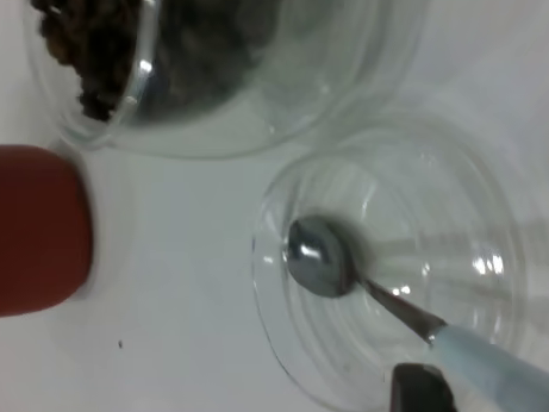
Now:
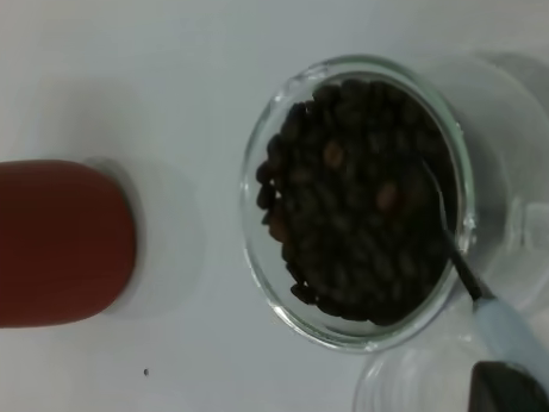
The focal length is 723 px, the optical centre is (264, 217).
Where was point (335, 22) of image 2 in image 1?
out of view
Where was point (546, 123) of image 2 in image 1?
out of view
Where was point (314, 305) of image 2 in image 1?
[102, 121]
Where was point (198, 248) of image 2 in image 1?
[132, 192]
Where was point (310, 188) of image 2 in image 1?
out of view
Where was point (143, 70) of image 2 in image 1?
hidden
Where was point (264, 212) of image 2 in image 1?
[49, 44]
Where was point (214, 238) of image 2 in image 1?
[141, 175]
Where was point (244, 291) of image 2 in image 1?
[172, 217]
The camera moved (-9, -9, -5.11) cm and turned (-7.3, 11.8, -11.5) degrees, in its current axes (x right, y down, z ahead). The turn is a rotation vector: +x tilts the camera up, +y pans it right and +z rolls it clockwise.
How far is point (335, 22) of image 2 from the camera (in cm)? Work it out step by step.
Match in image 1: out of view, so can't triangulate
Depth by eye ≈ 30.8 cm
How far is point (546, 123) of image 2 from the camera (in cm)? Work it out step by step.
Match in image 1: out of view, so can't triangulate
Depth by eye ≈ 24.8 cm
